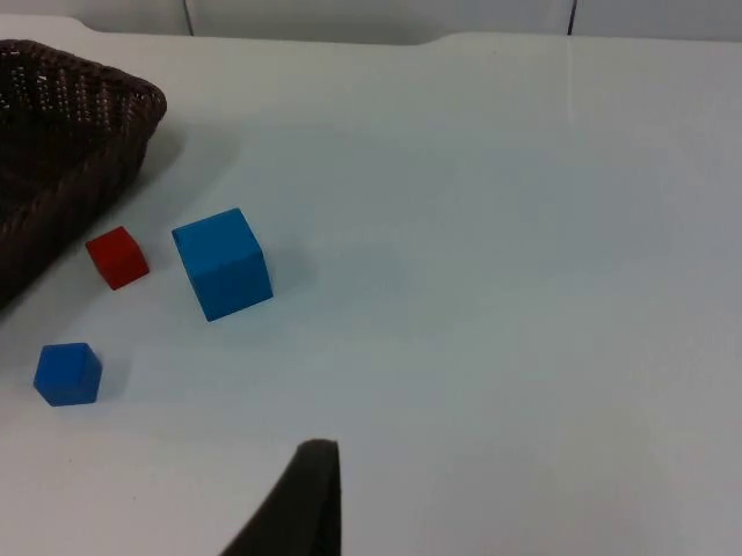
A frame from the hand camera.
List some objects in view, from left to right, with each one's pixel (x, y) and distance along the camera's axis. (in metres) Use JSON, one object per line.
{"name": "small blue cube", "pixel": [66, 374], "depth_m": 0.436}
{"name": "dark brown wicker basket", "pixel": [75, 132], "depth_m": 0.615}
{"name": "red cube", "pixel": [115, 254], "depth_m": 0.502}
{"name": "small blue cube", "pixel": [223, 261], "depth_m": 0.463}

